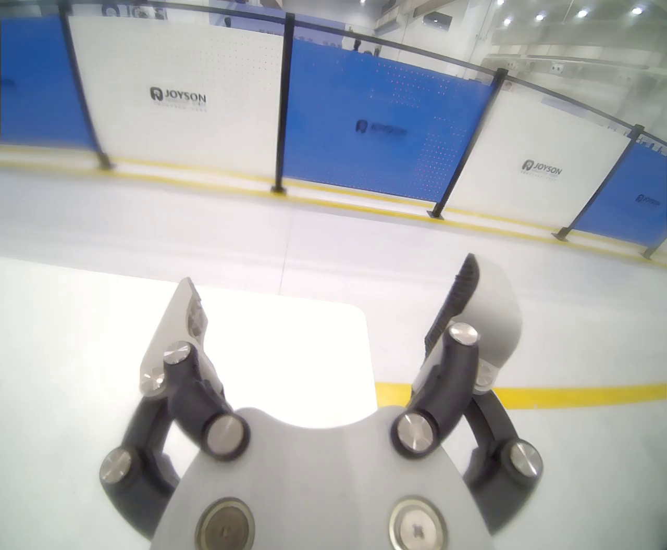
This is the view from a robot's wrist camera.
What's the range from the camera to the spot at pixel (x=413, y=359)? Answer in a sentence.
Along the camera's viewing axis, the spot at pixel (x=413, y=359) is 1.14 metres out.
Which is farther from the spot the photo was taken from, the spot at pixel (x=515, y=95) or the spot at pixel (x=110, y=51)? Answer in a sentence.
Comparing the spot at pixel (x=110, y=51) and the spot at pixel (x=515, y=95), the more distant object is the spot at pixel (x=515, y=95).
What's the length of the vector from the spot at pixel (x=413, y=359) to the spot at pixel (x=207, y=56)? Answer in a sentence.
From the spot at pixel (x=413, y=359) to the spot at pixel (x=207, y=56) it is 2.17 metres.
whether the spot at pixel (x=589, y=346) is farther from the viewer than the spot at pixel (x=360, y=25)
No
